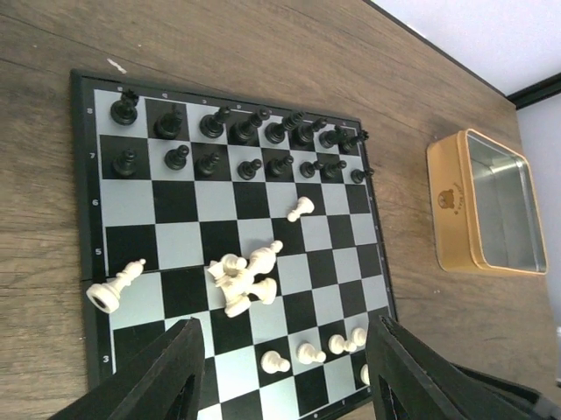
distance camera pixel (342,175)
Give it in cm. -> About 35.2 cm
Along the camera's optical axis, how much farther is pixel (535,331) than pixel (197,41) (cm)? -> About 24.0 cm
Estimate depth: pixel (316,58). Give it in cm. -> About 39.3 cm
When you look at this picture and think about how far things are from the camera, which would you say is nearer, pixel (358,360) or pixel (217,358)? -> Pixel (217,358)
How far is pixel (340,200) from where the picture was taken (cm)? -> About 34.2 cm
